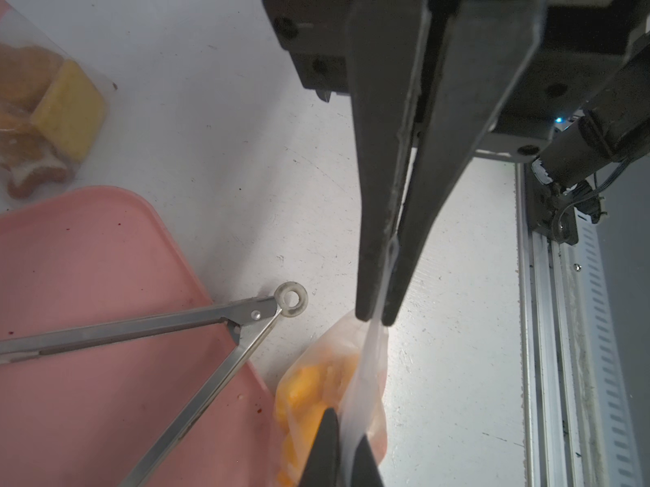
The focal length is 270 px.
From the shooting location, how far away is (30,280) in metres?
0.162

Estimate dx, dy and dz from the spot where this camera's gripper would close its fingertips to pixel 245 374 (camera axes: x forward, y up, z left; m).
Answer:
(0.084, -0.027, 0.052)

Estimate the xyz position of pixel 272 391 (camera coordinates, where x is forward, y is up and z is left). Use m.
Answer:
(0.180, -0.095, 0.035)

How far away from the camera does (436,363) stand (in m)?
0.229

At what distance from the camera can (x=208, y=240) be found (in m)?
0.205

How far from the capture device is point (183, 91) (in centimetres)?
25.0

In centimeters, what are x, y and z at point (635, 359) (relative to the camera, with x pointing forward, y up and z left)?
(30.2, -12.3, -35.1)

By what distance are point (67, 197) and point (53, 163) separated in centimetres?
2.7

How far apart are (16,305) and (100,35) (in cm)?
22.4

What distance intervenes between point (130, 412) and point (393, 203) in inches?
7.16

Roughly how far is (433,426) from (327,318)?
0.114 meters

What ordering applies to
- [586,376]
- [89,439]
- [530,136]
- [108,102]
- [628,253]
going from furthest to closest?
[628,253]
[586,376]
[108,102]
[89,439]
[530,136]

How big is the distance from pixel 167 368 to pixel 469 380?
23.5 cm

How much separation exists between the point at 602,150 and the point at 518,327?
0.677 feet

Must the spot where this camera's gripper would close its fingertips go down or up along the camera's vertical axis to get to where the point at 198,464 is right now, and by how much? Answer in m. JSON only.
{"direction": "down", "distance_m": 0.066}

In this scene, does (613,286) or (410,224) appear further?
(613,286)

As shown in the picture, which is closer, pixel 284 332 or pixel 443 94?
pixel 443 94

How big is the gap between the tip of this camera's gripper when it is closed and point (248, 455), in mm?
107

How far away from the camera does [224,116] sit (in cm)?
25.3

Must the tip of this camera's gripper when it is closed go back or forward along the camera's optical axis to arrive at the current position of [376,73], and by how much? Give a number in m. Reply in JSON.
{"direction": "back", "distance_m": 0.022}

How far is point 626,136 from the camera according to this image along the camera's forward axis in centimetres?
27.4

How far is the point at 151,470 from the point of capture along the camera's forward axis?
145mm

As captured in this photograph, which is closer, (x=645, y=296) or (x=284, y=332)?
(x=284, y=332)

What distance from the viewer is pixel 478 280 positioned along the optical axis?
0.278 meters

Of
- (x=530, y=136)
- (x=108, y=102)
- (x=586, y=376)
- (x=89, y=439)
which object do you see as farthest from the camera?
(x=586, y=376)

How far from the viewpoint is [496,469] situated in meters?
0.211

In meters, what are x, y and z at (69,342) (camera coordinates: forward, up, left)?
(0.154, -0.054, 0.147)
